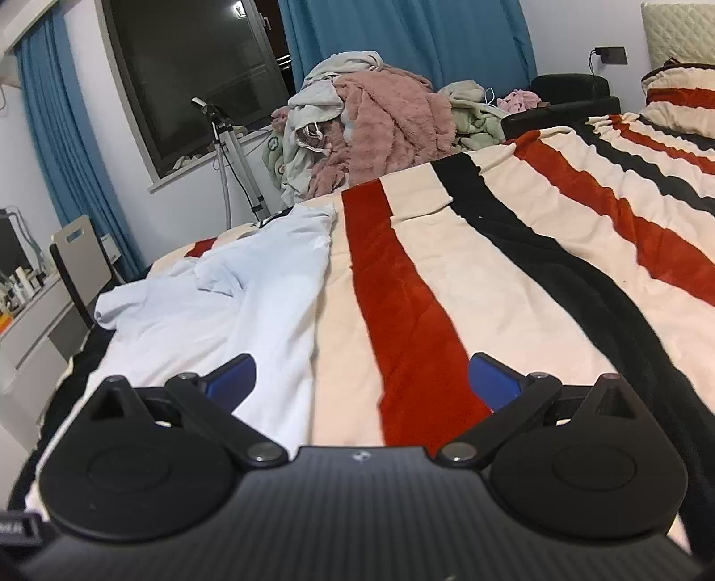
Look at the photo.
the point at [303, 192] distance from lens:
131.2 centimeters
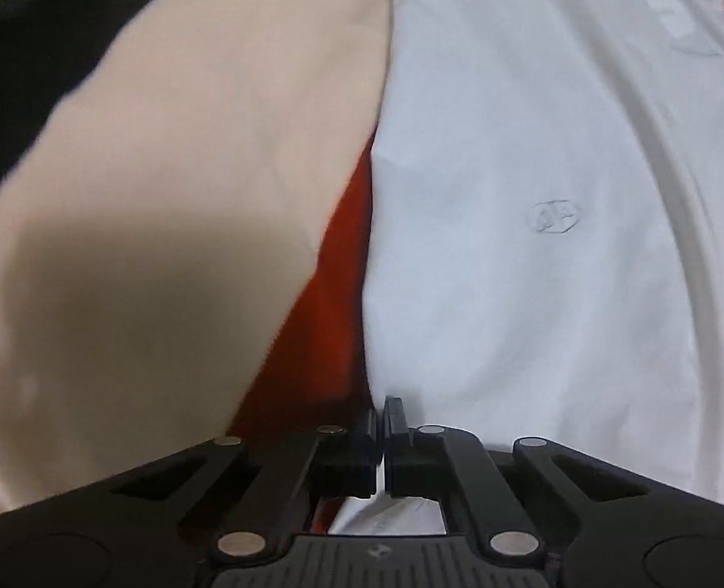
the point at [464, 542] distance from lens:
6.1 centimeters
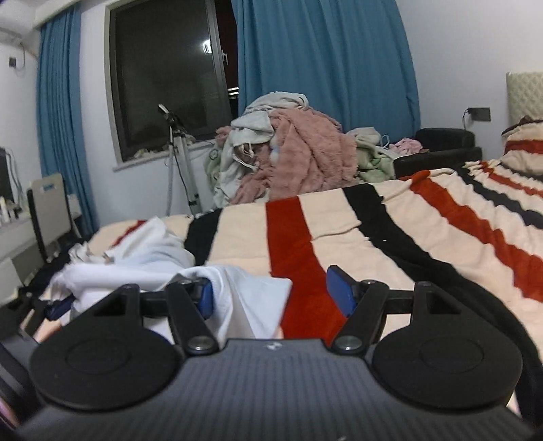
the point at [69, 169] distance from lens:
143.1 centimeters
